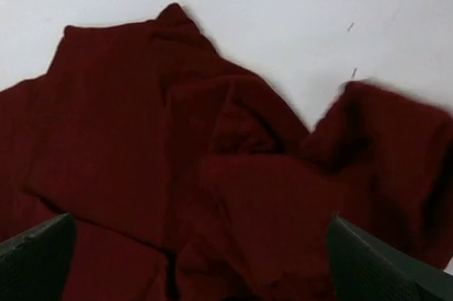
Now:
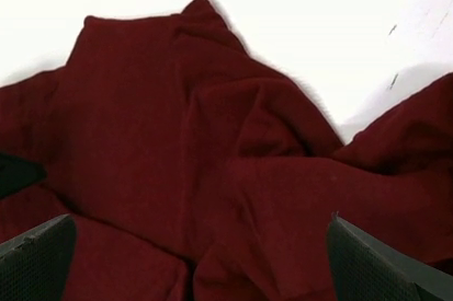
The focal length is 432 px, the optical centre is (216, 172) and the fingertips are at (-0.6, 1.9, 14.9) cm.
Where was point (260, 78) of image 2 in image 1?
[231, 75]
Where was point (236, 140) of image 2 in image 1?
[211, 134]
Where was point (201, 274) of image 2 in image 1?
[182, 264]
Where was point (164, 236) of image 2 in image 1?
[145, 231]
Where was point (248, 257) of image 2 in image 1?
[225, 247]
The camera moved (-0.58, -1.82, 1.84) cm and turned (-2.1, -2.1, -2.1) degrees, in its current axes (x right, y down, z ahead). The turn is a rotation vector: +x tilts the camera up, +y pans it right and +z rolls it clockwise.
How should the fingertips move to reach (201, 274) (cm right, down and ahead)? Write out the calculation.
Same point in image 1: (182, 264)
Lens distortion: small
Without the rotation = (182, 264) rotated by (2.1, 2.1, 2.1) degrees = (195, 246)
Disparity in y = 246 − 274 = -28 px
Pixels from centre = 246 − 172 = 74 px
Depth = (focal length × move down − pixels from centre × move ahead) / disparity = (432 × (-1.82) − 74 × 1.84) / (-28) = (-786.24 − 136.16) / (-28) = -922.4 / (-28) = 32.9 cm
Right of the camera = (x − centre x) × depth / focal length = (201 − 216) × 32.9 / 432 = -1.1 cm
Down from the camera = (y − centre y) × depth / focal length = (274 − 172) × 32.9 / 432 = 7.8 cm
Offset = (right, down, depth) − fingertips = (-1.1, 7.8, 32.9) − (-0.6, 1.9, 14.9) = (-0.5, 5.9, 18.0) cm
If I closed now, would that point be between the fingertips? no
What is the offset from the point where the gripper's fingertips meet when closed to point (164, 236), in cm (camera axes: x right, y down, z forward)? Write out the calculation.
Same point in image 1: (145, 231)
Lens distortion: small
Without the rotation = (145, 231) rotated by (2.1, 2.1, 2.1) degrees = (160, 212)
Disparity in y = 212 − 236 = -24 px
Pixels from centre = 212 − 172 = 40 px
Depth = (focal length × move down − pixels from centre × move ahead) / disparity = (432 × (-1.82) − 40 × 1.84) / (-24) = (-786.24 − 73.6) / (-24) = -859.84 / (-24) = 35.8 cm
Right of the camera = (x − centre x) × depth / focal length = (164 − 216) × 35.8 / 432 = -4.3 cm
Down from the camera = (y − centre y) × depth / focal length = (236 − 172) × 35.8 / 432 = 5.3 cm
Offset = (right, down, depth) − fingertips = (-4.3, 5.3, 35.8) − (-0.6, 1.9, 14.9) = (-3.7, 3.4, 20.9) cm
If I closed now, would that point be between the fingertips? no
